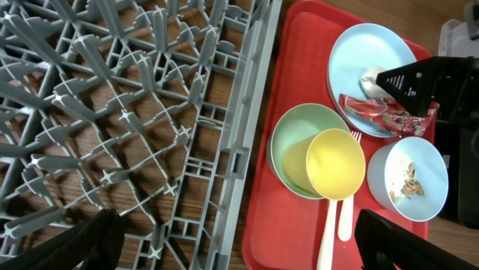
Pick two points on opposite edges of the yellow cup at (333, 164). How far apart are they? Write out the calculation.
Real span ≈ 8.7 cm
Endpoints: (291, 181), (363, 153)
Span in the image = √((363 − 291)² + (181 − 153)²) = 77 px
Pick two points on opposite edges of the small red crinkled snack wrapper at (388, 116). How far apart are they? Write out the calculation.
Real span ≈ 11.5 cm
Endpoints: (351, 113), (430, 120)
Span in the image = √((430 − 351)² + (120 − 113)²) = 79 px
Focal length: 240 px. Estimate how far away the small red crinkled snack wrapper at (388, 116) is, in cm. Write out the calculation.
Depth = focal length × real span ÷ span in the image = 240 × 11.5 ÷ 79 = 34.9 cm
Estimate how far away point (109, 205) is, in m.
0.273
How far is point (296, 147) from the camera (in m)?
0.298
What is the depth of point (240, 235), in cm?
31.2
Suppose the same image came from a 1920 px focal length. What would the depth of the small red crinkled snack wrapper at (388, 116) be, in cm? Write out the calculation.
Depth = focal length × real span ÷ span in the image = 1920 × 11.5 ÷ 79 = 279.5 cm
